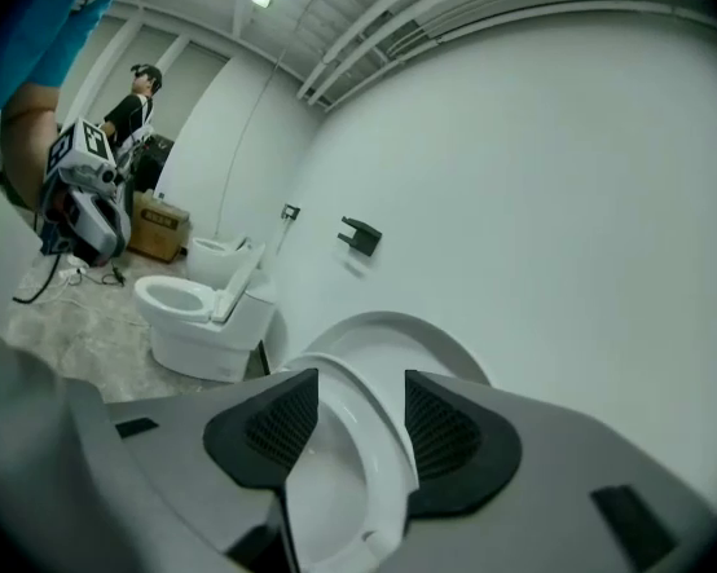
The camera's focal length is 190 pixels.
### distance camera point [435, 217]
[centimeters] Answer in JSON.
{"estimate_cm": 54.5}

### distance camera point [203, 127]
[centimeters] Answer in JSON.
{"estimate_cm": 153.8}

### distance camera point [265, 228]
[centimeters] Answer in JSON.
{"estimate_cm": 238.8}

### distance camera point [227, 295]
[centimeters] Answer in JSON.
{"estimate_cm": 100.5}

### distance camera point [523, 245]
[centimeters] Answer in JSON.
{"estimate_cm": 34.8}

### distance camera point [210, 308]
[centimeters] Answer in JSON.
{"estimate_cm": 86.8}

